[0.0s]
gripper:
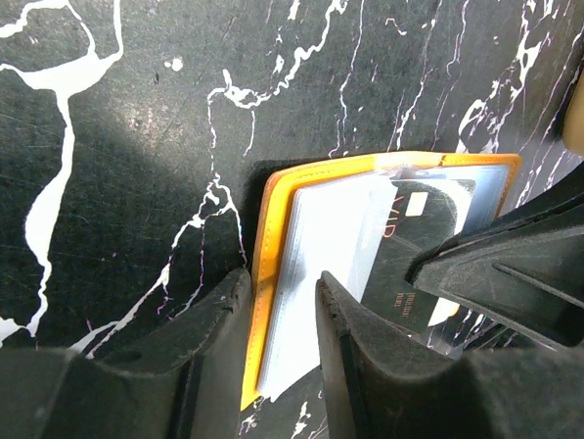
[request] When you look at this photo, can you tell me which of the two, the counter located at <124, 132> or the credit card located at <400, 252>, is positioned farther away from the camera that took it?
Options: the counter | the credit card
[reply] the credit card
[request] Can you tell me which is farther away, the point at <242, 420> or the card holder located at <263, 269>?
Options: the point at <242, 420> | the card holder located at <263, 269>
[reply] the point at <242, 420>
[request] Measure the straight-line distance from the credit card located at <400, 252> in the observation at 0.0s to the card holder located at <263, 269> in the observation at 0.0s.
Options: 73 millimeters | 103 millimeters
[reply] 73 millimeters
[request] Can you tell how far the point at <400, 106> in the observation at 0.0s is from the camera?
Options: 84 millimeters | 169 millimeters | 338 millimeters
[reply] 169 millimeters
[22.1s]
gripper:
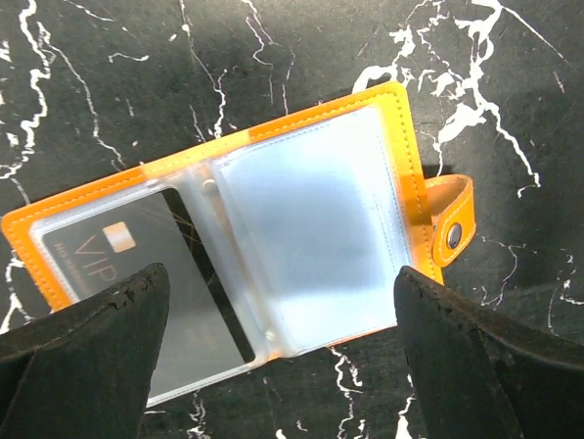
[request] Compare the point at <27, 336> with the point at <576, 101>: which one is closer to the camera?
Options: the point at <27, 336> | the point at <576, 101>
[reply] the point at <27, 336>
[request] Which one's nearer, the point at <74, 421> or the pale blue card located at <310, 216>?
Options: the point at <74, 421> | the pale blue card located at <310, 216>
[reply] the point at <74, 421>
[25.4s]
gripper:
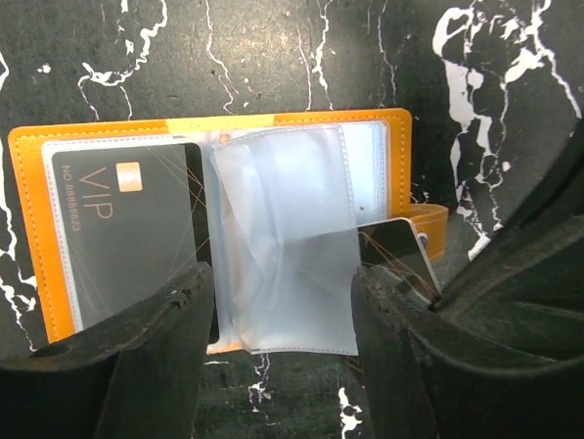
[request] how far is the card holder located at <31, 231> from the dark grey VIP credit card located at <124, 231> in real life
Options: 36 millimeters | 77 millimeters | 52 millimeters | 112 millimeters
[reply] 36 millimeters
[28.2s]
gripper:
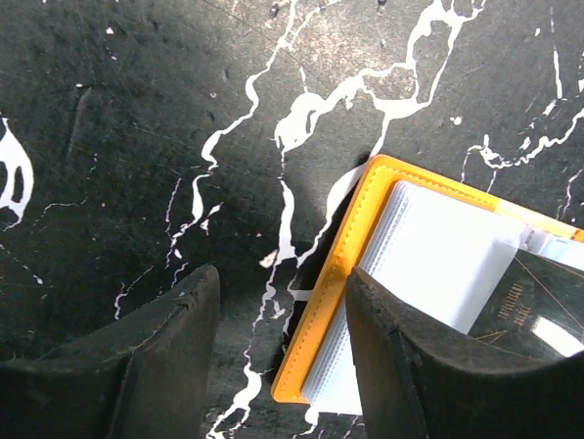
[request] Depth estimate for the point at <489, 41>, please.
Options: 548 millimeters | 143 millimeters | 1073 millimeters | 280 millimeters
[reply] 143 millimeters
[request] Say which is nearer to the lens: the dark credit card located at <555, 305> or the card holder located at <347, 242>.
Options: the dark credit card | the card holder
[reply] the card holder
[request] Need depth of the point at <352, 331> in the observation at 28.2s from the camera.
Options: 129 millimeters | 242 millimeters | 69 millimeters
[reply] 129 millimeters
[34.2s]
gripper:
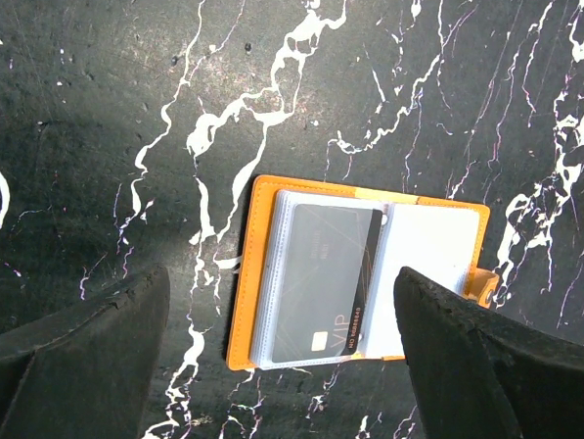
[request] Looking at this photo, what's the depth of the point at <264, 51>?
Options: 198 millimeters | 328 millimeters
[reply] 198 millimeters
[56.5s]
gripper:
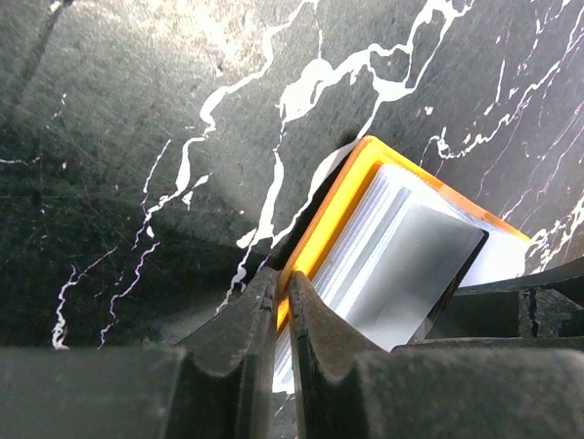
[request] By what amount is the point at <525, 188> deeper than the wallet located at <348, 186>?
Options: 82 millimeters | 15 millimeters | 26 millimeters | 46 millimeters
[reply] 82 millimeters
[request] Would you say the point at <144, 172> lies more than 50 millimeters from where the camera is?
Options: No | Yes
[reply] Yes
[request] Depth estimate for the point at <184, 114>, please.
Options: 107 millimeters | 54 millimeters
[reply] 107 millimeters
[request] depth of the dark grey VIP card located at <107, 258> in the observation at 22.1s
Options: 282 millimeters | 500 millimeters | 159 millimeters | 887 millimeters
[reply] 159 millimeters
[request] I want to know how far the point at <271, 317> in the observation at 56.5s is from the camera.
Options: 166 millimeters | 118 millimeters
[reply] 118 millimeters
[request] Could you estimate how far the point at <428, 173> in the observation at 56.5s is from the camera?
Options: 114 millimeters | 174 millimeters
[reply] 174 millimeters
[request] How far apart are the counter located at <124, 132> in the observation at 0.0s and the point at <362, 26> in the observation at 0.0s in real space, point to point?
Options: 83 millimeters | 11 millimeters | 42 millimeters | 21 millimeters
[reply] 83 millimeters
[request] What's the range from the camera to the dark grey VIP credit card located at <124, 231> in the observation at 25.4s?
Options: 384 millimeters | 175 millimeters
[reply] 175 millimeters
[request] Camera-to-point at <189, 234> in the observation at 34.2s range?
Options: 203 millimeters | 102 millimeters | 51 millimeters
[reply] 203 millimeters
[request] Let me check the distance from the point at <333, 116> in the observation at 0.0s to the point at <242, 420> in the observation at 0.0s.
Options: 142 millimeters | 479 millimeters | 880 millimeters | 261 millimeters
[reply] 142 millimeters
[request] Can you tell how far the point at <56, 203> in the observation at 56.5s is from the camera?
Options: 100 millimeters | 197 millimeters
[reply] 100 millimeters
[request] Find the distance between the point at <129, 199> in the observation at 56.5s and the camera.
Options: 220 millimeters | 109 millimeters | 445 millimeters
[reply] 109 millimeters
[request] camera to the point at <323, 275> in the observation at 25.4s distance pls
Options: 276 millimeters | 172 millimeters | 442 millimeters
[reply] 172 millimeters
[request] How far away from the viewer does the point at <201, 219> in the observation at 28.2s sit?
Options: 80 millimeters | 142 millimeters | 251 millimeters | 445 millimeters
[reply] 142 millimeters
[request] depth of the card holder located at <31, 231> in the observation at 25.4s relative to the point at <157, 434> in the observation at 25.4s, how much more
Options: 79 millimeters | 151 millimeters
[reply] 79 millimeters
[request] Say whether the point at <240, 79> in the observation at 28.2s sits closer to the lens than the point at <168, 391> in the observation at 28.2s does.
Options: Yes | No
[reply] No
